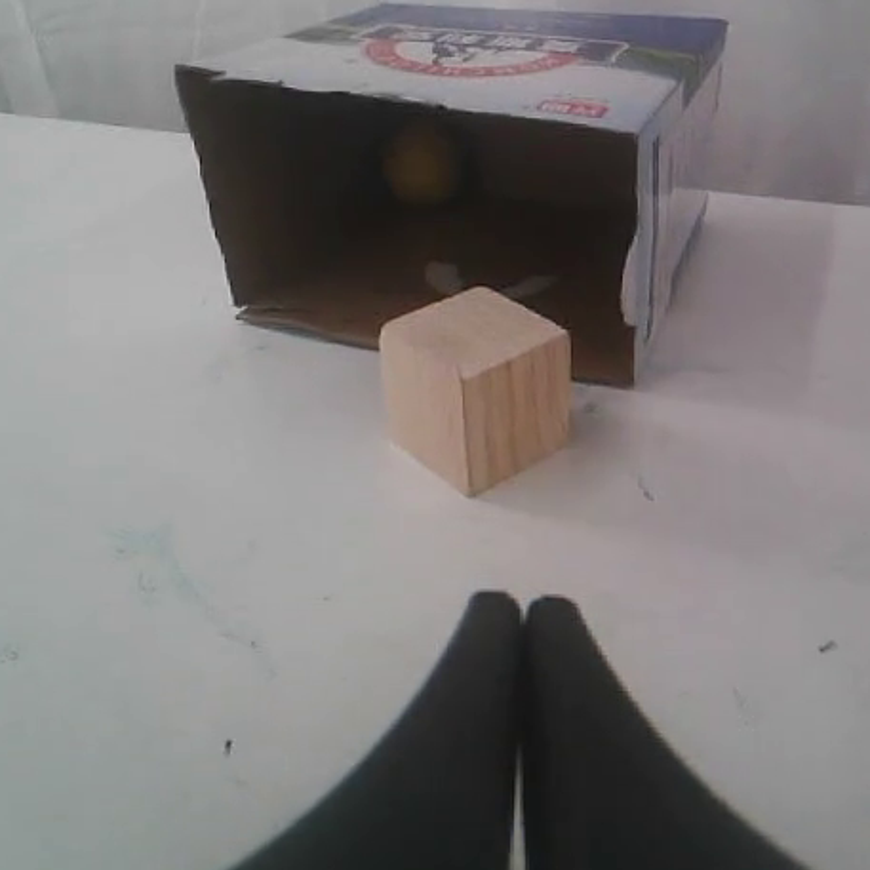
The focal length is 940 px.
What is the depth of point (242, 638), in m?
0.34
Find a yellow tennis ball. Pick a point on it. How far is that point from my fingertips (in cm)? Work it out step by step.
Where the fingertips would meet: at (518, 667), depth ≈ 12.0 cm
Yellow tennis ball: at (421, 162), depth ≈ 64.3 cm
Ahead = object depth − fingertip depth = 64.3 − 12.0 = 52.3 cm
Right of the fingertips ≈ -6.9 cm
Down from the fingertips ≈ -20.7 cm
Total distance = √(ahead² + right² + down²) = √(52.3² + (-6.9)² + (-20.7)²) = 56.7 cm
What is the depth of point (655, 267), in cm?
47.4
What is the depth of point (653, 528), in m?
0.39
